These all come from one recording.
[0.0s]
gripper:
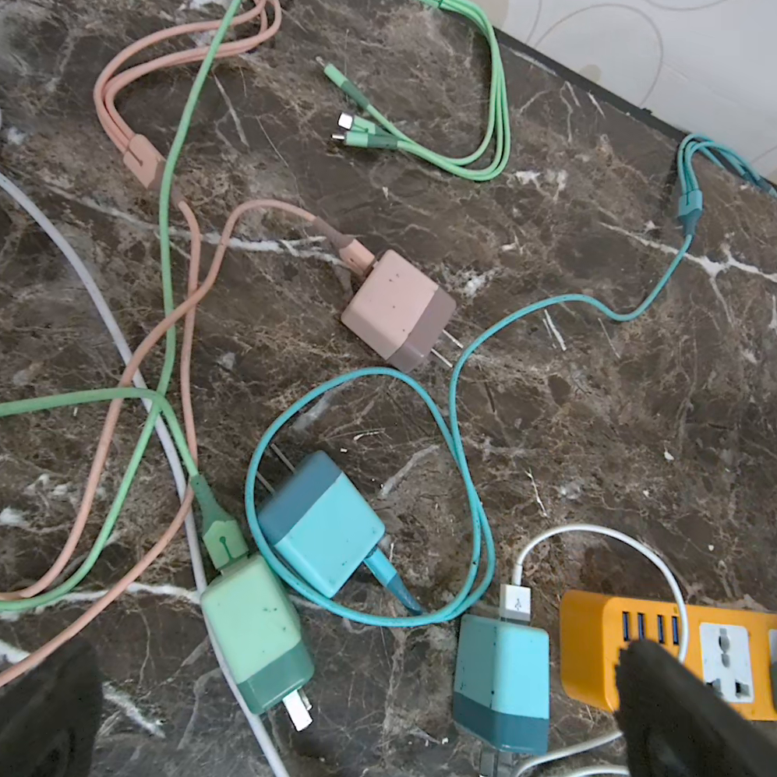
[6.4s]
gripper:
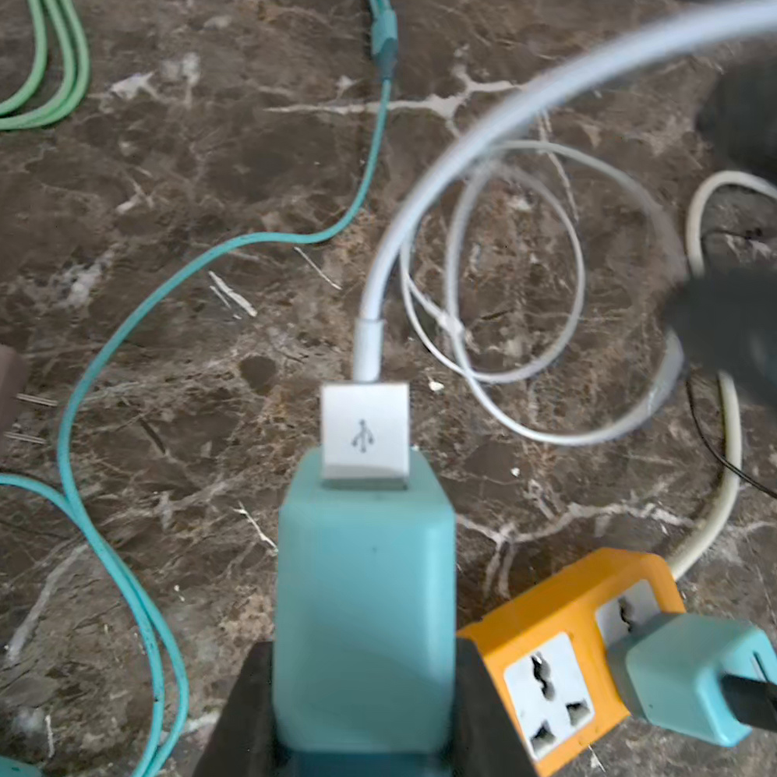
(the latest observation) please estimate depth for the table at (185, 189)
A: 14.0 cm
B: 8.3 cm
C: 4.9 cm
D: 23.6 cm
D
